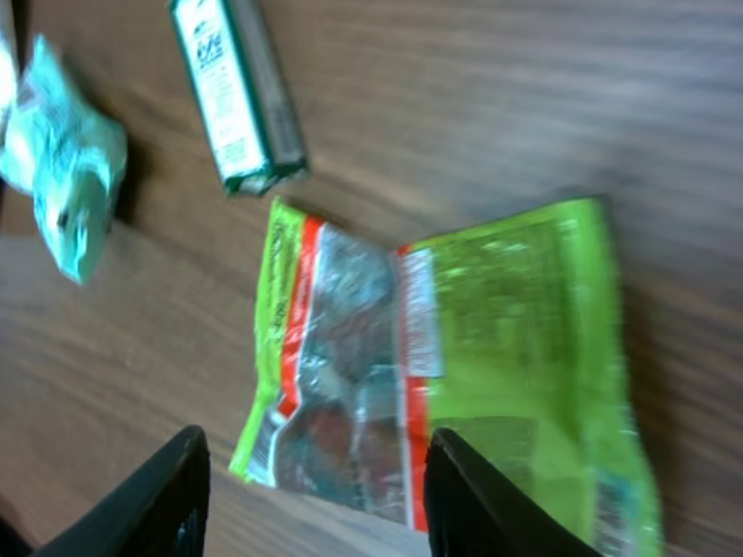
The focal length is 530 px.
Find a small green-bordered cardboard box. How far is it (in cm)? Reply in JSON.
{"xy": [216, 13], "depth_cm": 22.0}
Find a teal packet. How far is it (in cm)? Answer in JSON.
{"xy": [65, 149], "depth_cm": 25.6}
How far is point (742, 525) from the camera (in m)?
0.180
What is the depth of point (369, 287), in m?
0.213
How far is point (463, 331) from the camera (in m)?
0.187
